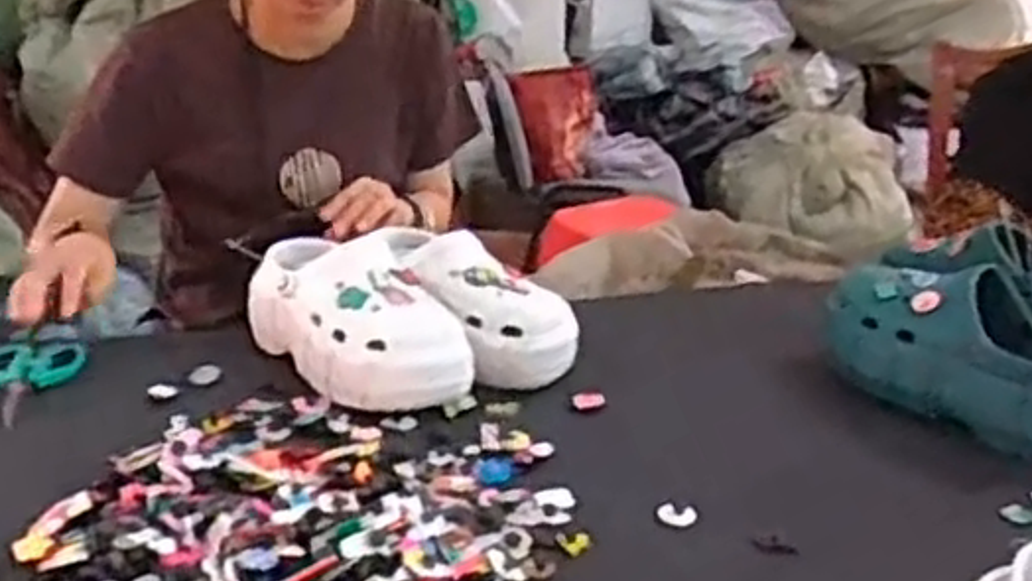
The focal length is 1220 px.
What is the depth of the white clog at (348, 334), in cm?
107.9
